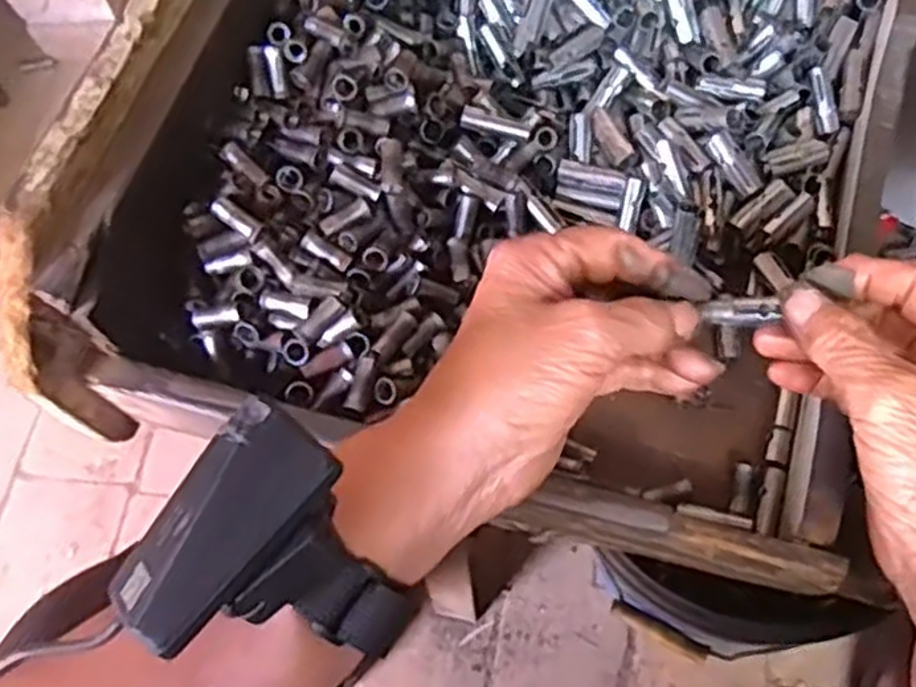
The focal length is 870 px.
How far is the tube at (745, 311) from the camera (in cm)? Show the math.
Opposite edges: (699, 313), (781, 313)
Physical size ≈ 3.3 cm
Apparent size = 781 - 699 = 82 px
Distance = focal length × physical size / apparent size = 870 × 3.3 / 82 = 35.0 cm
